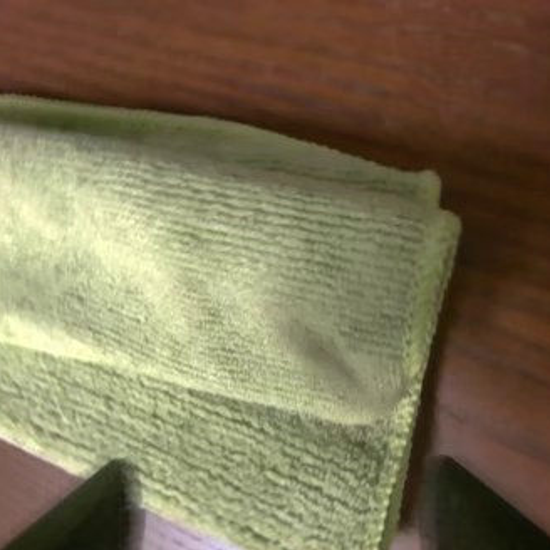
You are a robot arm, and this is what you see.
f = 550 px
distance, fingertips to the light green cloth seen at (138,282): 6.7 centimetres
